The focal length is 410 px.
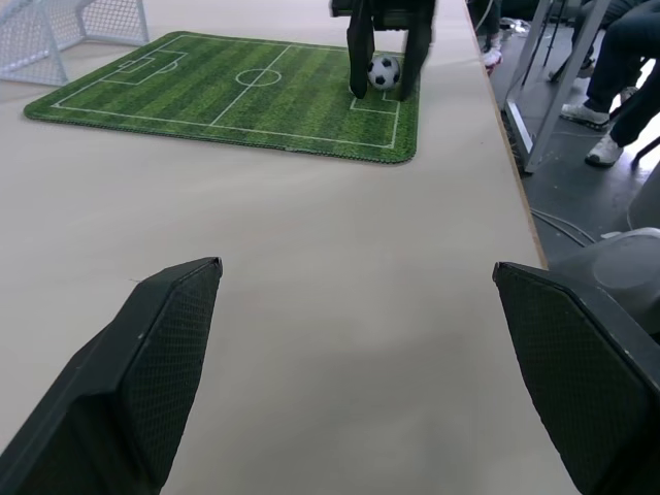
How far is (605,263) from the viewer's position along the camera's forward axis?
357mm

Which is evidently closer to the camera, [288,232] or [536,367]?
[536,367]

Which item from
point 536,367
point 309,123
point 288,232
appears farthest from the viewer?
point 309,123

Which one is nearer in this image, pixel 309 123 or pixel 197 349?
pixel 197 349

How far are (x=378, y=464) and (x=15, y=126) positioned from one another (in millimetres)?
264

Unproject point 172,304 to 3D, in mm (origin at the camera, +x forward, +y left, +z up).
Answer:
(72, 28, -10)

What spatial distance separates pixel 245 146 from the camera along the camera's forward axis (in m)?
0.217

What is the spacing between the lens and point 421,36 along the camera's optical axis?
250 millimetres

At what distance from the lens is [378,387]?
115mm

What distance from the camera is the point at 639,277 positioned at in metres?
0.335

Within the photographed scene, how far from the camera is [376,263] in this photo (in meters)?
0.152

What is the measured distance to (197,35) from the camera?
0.363 meters

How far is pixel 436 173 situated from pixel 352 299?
9.7cm

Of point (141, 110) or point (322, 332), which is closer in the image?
point (322, 332)

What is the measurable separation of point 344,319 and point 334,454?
0.042m

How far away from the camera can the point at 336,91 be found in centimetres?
27.5

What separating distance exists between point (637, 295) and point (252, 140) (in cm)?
33.5

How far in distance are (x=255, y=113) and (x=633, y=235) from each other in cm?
34.4

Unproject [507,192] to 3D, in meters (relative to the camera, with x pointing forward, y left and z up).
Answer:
(0.193, -0.085, 0.027)

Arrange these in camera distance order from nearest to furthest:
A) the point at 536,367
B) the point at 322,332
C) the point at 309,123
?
the point at 536,367, the point at 322,332, the point at 309,123

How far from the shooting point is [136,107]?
0.245 metres

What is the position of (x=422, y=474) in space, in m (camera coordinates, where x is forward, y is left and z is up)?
(0.099, -0.023, -0.056)

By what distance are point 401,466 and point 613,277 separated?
33.7cm
